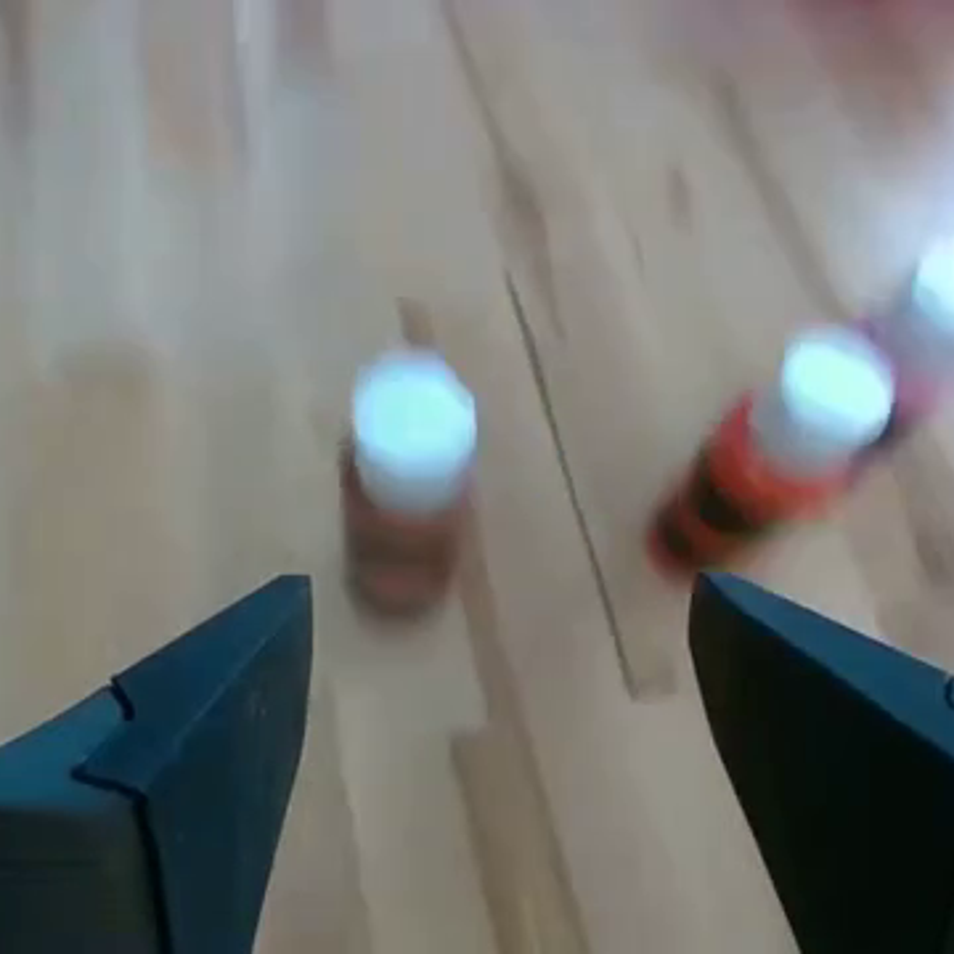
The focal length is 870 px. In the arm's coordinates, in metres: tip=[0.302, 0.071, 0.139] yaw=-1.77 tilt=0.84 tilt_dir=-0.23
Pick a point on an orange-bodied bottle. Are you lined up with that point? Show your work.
Orange-bodied bottle: pixel (772, 467)
Going straight down, the gripper lands at: (462, 784)
Offset right in the image ≈ 0.074 m
Offset up in the image ≈ 0.065 m
Image right, in the arm's axes = (cos(yaw), sin(yaw)) = (cos(-1.77), sin(-1.77)) = (-0.198, -0.980)
Image up, in the arm's axes = (-sin(yaw), cos(yaw)) = (0.980, -0.198)
Move = offset right × image right + offset up × image up = 0.074 × (-0.198, -0.980) + 0.065 × (0.980, -0.198) = (0.049, -0.085) m
New position = tip + move = (0.302, 0.071) + (0.049, -0.085) = (0.351, -0.014) m
Distance to move = √(0.049² + (-0.085)²) = 0.098 m
Lined up (within 0.02 m)? 0.098 ≥ 0.02, so no
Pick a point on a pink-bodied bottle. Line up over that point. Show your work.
Pink-bodied bottle: pixel (942, 321)
Going straight down, the gripper lands at: (462, 784)
Offset right in the image ≈ 0.116 m
Offset up in the image ≈ 0.097 m
Image right, in the arm's axes = (cos(yaw), sin(yaw)) = (cos(-1.77), sin(-1.77)) = (-0.198, -0.980)
Image up, in the arm's axes = (-sin(yaw), cos(yaw)) = (0.980, -0.198)
Move = offset right × image right + offset up × image up = 0.116 × (-0.198, -0.980) + 0.097 × (0.980, -0.198) = (0.072, -0.133) m
New position = tip + move = (0.302, 0.071) + (0.072, -0.133) = (0.374, -0.062) m
Distance to move = √(0.072² + (-0.133)²) = 0.151 m
Lined up before moving (within 0.02 m)? 0.151 ≥ 0.02, so no
